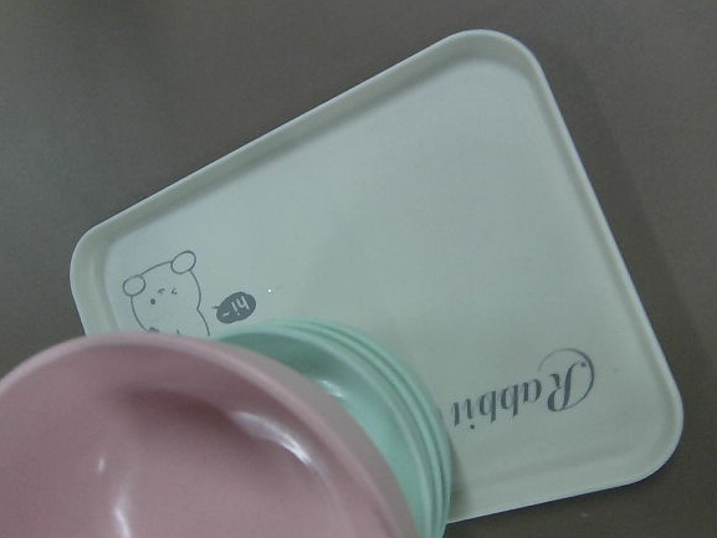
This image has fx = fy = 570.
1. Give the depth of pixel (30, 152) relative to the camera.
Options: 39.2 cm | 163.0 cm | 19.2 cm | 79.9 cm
39.2 cm
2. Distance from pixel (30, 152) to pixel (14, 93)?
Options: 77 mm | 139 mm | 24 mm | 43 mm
43 mm
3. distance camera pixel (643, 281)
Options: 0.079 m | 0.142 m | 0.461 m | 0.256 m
0.256 m
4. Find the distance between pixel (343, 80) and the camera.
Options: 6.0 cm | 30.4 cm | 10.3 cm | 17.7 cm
30.4 cm
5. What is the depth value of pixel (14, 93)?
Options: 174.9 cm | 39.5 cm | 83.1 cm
39.5 cm
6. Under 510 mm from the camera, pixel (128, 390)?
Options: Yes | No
Yes
